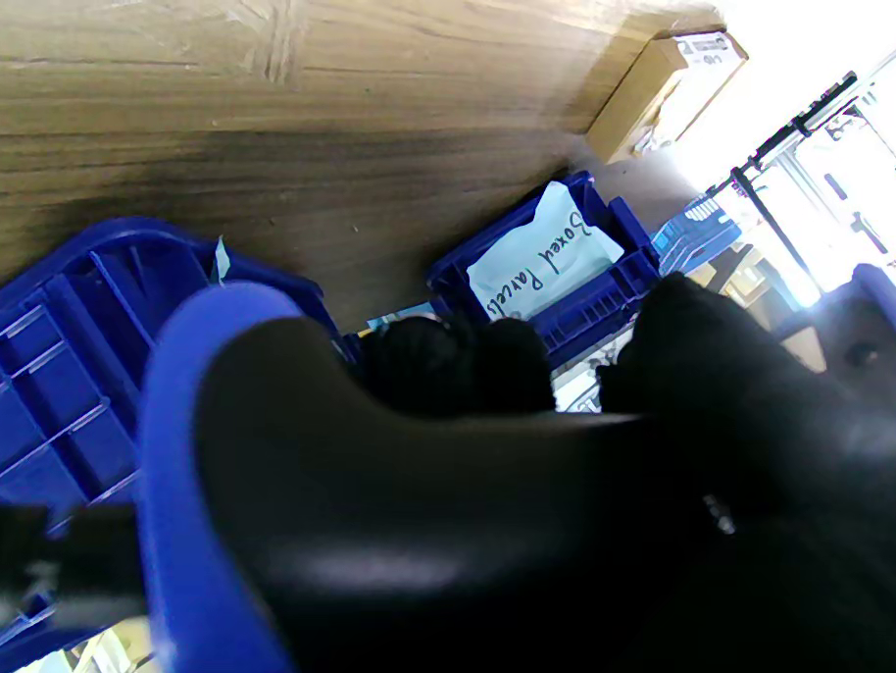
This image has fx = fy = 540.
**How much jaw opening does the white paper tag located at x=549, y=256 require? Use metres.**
0.080 m.

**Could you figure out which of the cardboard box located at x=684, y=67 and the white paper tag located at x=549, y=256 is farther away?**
The white paper tag.

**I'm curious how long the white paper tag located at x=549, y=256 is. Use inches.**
4.9 in.

